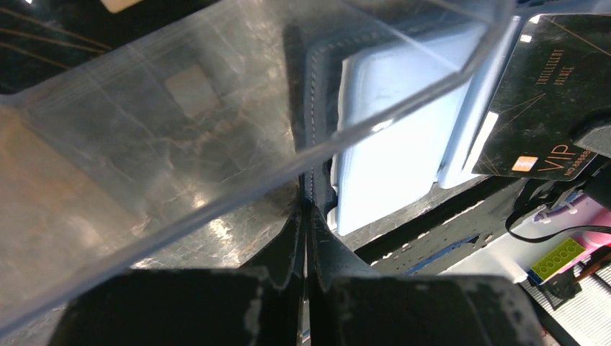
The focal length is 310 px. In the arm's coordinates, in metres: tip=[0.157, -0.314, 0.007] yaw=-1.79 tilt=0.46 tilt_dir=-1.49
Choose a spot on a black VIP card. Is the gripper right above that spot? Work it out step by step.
Black VIP card: at (554, 86)
Going straight down, the gripper lands at: (304, 209)
Error right in the picture ≈ 0.099 m
Error up in the picture ≈ 0.056 m
Picture right, in the arm's axes = (cos(yaw), sin(yaw)) = (cos(-1.79), sin(-1.79)) = (-0.217, -0.976)
Picture up, in the arm's axes = (-sin(yaw), cos(yaw)) = (0.976, -0.217)
Move = error right · picture right + error up · picture up = 0.099 · (-0.217, -0.976) + 0.056 · (0.976, -0.217) = (0.033, -0.109) m
New position = tip + move = (0.157, -0.314) + (0.033, -0.109) = (0.190, -0.423) m
Distance to move = √(0.033² + (-0.109)²) = 0.114 m
Lined up (within 0.02 m)? 0.114 ≥ 0.02, so no
